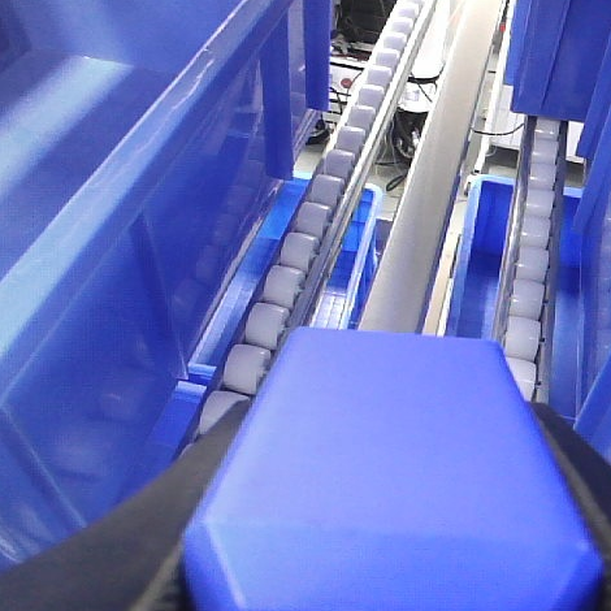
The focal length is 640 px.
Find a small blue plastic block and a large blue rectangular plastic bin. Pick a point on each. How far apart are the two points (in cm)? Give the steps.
Small blue plastic block: pixel (389, 485), depth ≈ 7.7 cm
Large blue rectangular plastic bin: pixel (121, 267), depth ≈ 27.6 cm
Difference in the image plane ≈ 12.0 cm
Depth difference = 27.6 − 7.7 = 19.9 cm
Straight-line distance = √(difference in the image plane² + depth difference²) = √(12.0² + 19.9²) = 23.2 cm
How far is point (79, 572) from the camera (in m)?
0.06
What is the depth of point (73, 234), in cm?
22.8
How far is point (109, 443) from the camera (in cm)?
30.9
